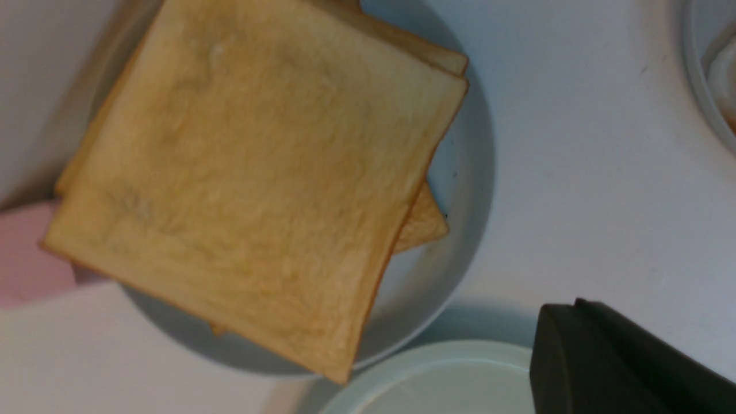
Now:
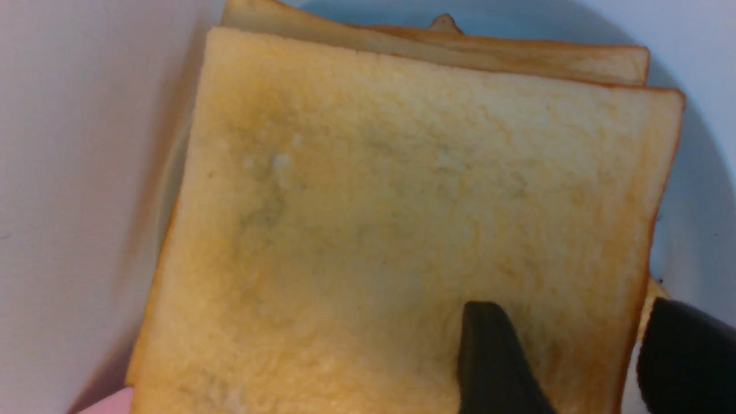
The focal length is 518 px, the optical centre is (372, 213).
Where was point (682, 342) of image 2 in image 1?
on the gripper
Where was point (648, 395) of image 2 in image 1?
on the gripper
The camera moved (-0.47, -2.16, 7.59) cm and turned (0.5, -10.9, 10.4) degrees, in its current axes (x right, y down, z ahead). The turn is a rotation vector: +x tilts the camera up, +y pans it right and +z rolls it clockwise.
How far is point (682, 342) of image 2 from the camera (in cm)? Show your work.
Same point in image 1: it moves with the camera, so can't triangulate
Estimated depth ≈ 10.0 cm
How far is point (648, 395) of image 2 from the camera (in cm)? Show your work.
Same point in image 1: it moves with the camera, so can't triangulate
Estimated depth ≈ 11.0 cm
